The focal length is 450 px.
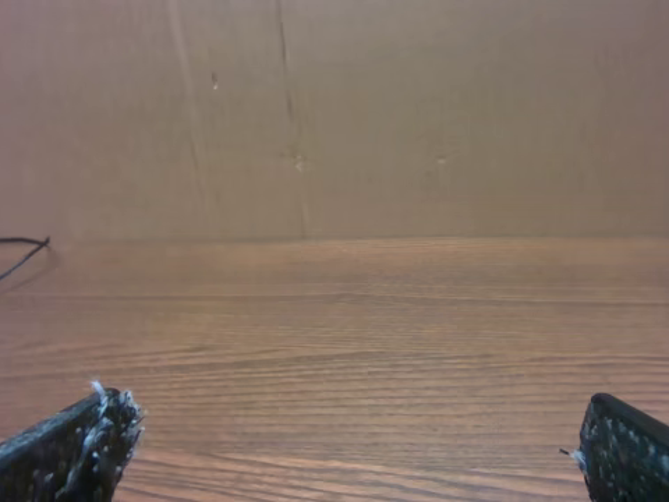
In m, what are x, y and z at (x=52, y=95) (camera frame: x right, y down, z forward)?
(-0.393, -0.217, 0.652)

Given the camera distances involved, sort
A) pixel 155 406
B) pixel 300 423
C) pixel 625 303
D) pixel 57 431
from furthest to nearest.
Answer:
pixel 625 303
pixel 155 406
pixel 300 423
pixel 57 431

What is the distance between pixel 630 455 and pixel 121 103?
0.698m

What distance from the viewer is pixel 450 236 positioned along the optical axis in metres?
0.619

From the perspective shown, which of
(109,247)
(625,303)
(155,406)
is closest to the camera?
(155,406)

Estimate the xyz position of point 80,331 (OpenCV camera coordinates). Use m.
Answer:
(-0.269, 0.085, 0.497)

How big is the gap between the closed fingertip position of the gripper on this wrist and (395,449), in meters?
0.241

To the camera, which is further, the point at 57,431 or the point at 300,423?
the point at 300,423

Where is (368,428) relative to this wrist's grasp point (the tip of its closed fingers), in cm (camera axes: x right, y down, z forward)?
(1.9, 9.5, 23.5)

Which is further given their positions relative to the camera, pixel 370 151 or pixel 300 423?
pixel 370 151

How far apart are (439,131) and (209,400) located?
408mm

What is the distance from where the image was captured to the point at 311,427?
338 mm

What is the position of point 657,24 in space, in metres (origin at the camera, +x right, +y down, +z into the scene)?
(0.356, -0.250, 0.471)

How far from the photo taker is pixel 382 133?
58.2 centimetres

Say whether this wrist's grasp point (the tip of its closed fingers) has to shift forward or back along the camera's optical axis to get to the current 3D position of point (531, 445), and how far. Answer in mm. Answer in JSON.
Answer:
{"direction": "forward", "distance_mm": 203}

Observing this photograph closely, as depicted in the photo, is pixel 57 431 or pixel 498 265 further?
pixel 498 265

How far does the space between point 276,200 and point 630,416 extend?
1.961 ft

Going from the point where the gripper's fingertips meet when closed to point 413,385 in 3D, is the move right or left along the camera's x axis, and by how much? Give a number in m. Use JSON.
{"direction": "right", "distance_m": 0.058}

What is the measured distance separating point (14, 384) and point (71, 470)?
0.437m

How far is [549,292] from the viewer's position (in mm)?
466

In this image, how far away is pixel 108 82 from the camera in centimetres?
62.8

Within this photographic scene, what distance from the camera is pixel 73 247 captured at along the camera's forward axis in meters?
0.720

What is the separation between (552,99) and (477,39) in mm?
116

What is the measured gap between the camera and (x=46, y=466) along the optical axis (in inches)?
2.76

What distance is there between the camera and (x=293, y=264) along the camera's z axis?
591 mm

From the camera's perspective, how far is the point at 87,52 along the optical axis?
615 millimetres

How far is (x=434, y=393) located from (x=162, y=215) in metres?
0.512
